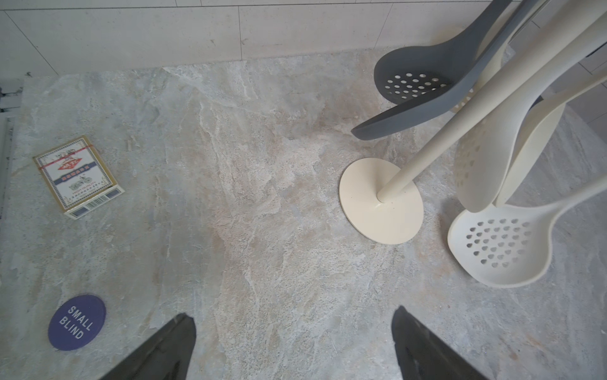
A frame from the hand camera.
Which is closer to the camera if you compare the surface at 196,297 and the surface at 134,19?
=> surface at 196,297
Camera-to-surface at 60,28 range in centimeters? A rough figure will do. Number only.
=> 31
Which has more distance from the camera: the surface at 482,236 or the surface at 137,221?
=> surface at 482,236
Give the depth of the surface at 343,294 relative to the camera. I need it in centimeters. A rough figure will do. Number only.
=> 27
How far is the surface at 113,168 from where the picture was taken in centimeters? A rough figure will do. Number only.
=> 29
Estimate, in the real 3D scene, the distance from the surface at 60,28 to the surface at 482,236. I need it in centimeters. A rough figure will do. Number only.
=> 67
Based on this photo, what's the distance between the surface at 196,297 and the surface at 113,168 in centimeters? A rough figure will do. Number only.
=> 20
